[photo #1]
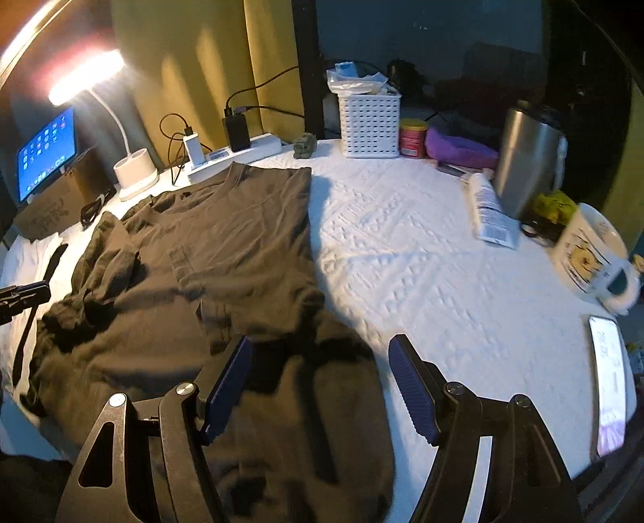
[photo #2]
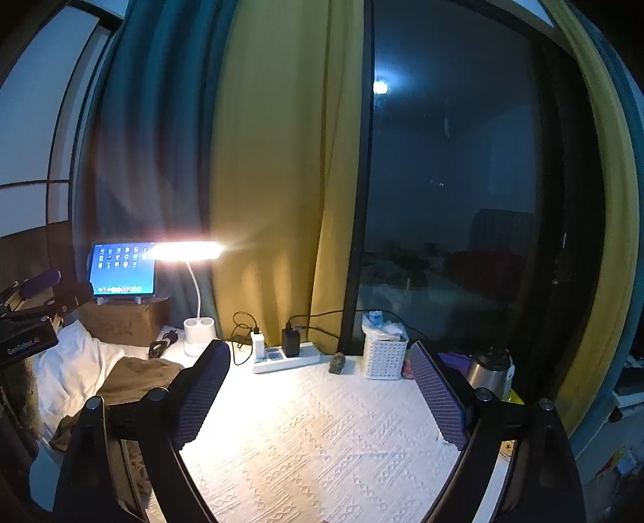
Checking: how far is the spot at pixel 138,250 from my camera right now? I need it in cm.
around 59.0 cm
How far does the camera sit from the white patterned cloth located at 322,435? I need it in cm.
around 40.4 cm
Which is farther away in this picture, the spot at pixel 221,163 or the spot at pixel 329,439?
the spot at pixel 221,163
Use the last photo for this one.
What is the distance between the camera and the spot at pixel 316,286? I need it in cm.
around 58.8 cm
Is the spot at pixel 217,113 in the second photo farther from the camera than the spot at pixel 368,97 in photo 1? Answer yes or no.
yes
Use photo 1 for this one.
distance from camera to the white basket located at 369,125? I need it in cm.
around 33.9 cm
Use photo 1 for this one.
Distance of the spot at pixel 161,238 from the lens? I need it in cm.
around 29.0 cm
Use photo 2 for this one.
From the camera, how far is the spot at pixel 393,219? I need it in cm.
around 62.2 cm
